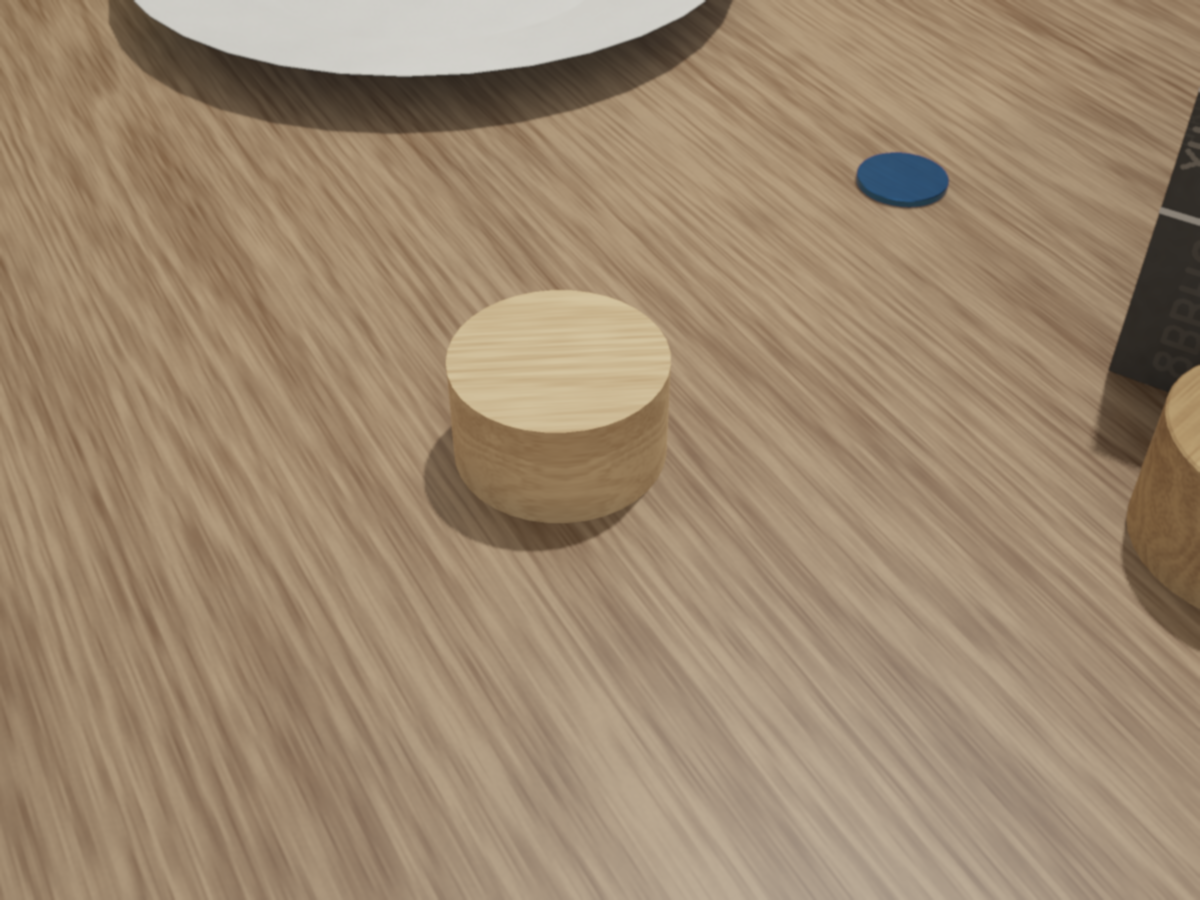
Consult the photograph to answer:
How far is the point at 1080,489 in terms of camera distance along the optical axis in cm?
24.7

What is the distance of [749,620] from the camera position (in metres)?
0.224

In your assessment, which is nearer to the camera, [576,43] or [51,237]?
[51,237]

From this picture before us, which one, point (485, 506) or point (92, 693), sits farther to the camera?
point (485, 506)

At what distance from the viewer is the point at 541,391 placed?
23.4cm

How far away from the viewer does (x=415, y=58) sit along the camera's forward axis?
13.31 inches

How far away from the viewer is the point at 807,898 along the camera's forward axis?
189 mm

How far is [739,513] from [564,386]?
3.8 centimetres

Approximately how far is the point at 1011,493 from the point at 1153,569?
0.027 meters

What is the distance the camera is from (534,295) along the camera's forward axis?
253 millimetres

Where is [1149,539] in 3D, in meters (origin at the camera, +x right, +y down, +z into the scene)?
(0.091, 0.015, 0.230)

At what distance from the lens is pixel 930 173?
32.0cm

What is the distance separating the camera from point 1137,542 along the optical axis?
234 millimetres

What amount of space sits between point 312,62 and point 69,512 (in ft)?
0.459

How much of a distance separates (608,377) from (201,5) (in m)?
0.192

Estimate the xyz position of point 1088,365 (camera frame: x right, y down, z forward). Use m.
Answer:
(0.096, -0.017, 0.272)

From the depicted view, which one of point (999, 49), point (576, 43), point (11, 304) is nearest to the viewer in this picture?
point (11, 304)
